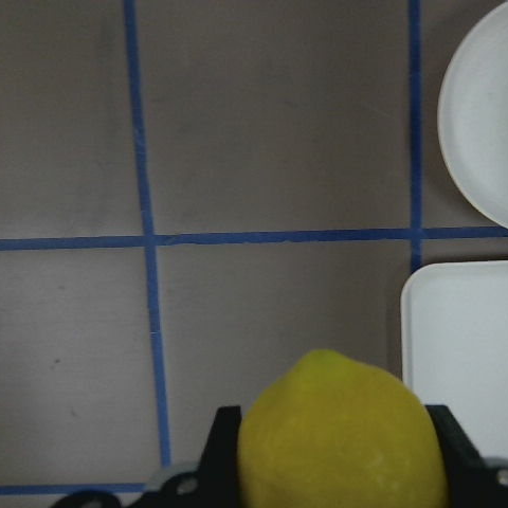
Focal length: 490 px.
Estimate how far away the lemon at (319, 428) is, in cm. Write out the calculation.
Physical size ≈ 5.2 cm
Edges: (240, 428), (433, 428)
Size in the image = 433 - 240 = 193 px
Depth = focal length · physical size / size in the image = 490 · 5.2 / 193 = 13.2 cm
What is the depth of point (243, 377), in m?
0.459
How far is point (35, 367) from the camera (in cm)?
45.6
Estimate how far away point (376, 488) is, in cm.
11.5
